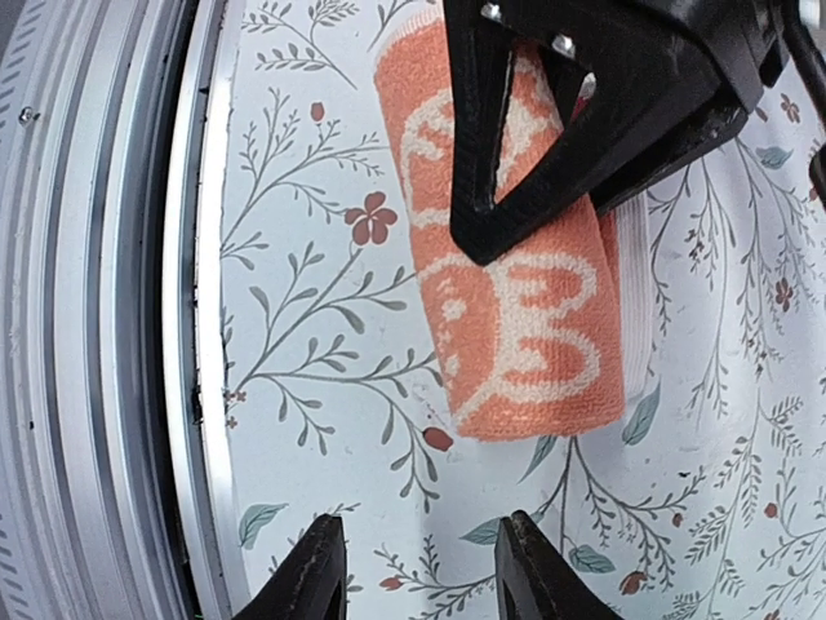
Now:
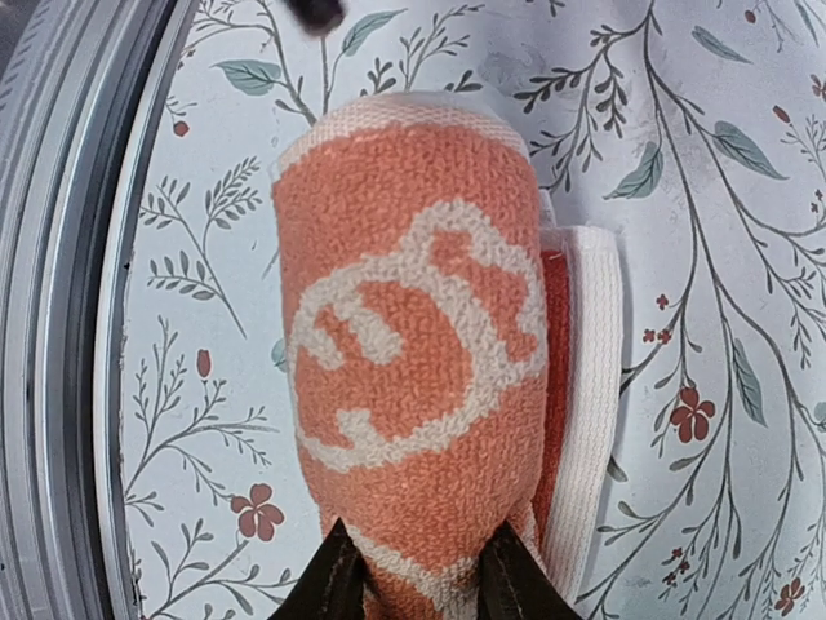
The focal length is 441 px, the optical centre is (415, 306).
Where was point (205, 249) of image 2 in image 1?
[313, 40]
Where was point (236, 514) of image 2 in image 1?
[350, 226]
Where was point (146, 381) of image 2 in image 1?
[255, 137]
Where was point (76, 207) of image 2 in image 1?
[159, 39]
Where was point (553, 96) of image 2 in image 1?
out of view
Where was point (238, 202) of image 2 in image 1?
[338, 11]
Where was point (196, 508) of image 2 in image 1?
[307, 232]
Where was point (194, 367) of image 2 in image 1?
[308, 116]
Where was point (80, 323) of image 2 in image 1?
[153, 137]
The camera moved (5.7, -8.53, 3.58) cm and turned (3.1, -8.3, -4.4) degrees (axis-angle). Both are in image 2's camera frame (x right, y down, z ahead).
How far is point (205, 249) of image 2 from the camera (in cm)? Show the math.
In image 1: (313, 40)
Lens distortion: too large to triangulate
Depth ≈ 13.1 cm
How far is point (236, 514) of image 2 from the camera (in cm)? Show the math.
In image 1: (350, 226)
Lens distortion: too large to triangulate
Depth ≈ 11.9 cm
